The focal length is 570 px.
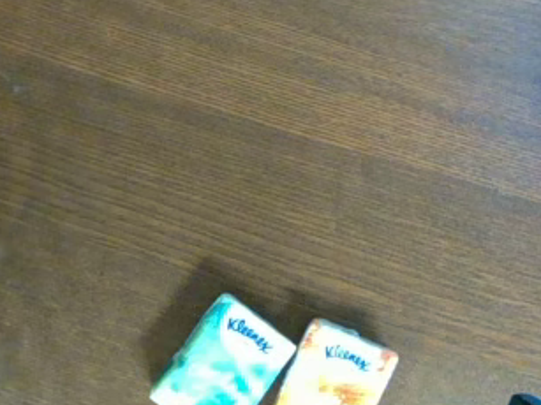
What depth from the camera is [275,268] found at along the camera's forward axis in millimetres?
361

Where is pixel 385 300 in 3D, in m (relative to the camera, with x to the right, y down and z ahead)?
(0.070, 0.061, 0.360)

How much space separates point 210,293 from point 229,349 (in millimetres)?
45

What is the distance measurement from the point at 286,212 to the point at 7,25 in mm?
225

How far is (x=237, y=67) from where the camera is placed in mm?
376

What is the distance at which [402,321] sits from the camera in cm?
35.9

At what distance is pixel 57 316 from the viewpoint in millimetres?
353

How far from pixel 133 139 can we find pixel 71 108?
0.153ft

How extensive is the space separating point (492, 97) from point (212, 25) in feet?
0.610

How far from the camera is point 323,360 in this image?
1.084ft

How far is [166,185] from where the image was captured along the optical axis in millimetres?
365

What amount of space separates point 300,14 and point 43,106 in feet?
0.588

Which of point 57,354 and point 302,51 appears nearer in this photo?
point 57,354

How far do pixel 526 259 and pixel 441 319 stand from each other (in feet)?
0.212

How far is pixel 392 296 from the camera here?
361 mm

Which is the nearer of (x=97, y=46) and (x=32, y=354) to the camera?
(x=32, y=354)

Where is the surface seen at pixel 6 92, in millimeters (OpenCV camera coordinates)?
(-176, -73, 370)

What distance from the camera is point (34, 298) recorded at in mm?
354

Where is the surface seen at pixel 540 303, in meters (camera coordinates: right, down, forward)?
(0.165, 0.063, 0.364)

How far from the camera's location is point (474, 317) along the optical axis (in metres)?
0.361
